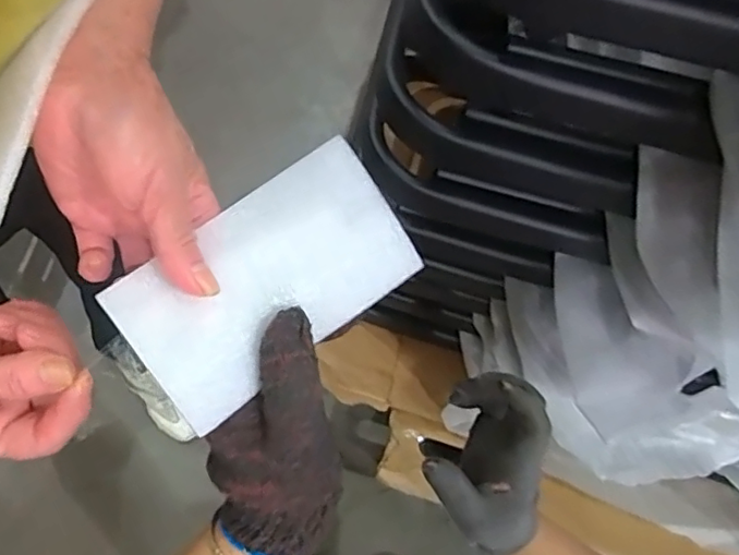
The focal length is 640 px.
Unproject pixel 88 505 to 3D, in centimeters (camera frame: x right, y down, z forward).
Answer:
(-44.8, 36.4, 94.9)

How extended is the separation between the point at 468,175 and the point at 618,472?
1.169 feet

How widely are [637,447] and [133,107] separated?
2.359 feet

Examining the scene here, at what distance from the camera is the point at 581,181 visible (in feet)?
1.90

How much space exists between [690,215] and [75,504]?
90.9 centimetres

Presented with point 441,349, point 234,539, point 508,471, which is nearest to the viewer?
point 234,539

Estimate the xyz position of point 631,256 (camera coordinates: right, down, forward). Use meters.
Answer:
(0.215, -0.017, 0.590)

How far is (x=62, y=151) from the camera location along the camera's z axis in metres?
0.25

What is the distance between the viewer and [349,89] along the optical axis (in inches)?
56.05

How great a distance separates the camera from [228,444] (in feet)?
0.96

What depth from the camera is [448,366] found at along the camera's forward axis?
102.3cm

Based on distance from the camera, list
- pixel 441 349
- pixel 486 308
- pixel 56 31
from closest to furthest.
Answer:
1. pixel 56 31
2. pixel 486 308
3. pixel 441 349

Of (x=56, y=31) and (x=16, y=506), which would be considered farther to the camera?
(x=16, y=506)

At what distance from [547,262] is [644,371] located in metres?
0.14

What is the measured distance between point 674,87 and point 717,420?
0.42m

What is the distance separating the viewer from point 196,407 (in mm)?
278

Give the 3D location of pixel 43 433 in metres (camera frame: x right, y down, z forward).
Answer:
(-0.145, 0.069, 0.262)

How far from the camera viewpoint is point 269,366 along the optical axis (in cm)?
28.6

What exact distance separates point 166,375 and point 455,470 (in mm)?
245

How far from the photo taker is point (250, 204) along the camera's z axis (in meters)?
0.30

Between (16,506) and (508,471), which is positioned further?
(16,506)

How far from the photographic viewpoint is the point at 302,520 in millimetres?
305
